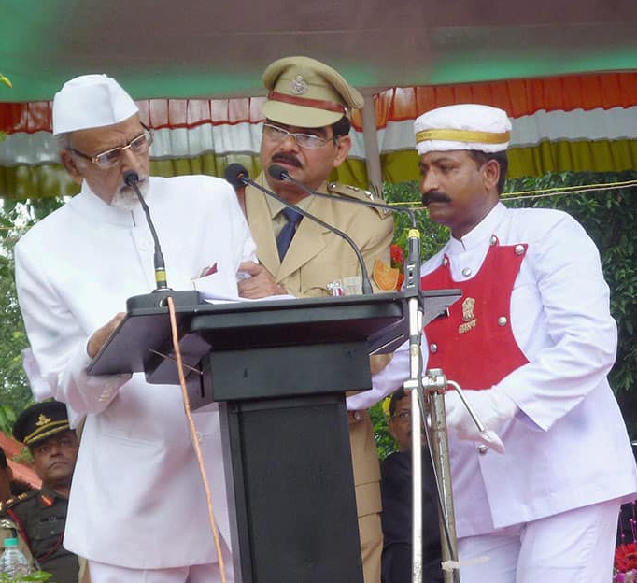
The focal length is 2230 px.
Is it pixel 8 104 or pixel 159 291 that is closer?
pixel 159 291

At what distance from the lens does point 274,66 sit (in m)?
7.39

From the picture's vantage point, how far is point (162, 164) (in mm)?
10898

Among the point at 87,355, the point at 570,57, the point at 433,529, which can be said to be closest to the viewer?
the point at 87,355

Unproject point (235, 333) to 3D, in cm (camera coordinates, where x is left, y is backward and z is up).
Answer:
(16, -425, -8)

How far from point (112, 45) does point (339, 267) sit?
3585mm

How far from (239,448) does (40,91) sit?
6.54m

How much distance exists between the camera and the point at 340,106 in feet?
23.7

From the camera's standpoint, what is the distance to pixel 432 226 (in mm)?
15581

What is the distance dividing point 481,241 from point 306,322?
273cm

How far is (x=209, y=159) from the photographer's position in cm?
1096

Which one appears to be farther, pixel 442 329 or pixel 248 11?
pixel 248 11

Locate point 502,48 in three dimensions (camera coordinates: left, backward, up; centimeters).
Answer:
(-89, -1079, 118)

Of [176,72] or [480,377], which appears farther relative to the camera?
[176,72]

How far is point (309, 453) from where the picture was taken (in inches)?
171

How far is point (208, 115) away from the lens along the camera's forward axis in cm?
1100

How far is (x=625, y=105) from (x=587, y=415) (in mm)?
5388

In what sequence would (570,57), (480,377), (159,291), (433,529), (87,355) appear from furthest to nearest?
(570,57), (433,529), (480,377), (87,355), (159,291)

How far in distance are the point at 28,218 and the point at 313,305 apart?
7492mm

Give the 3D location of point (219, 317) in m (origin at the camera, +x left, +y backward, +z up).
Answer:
(0.18, -4.15, -0.05)

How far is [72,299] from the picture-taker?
5445 millimetres

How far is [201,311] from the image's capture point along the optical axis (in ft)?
13.5

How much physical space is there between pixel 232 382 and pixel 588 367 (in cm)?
204
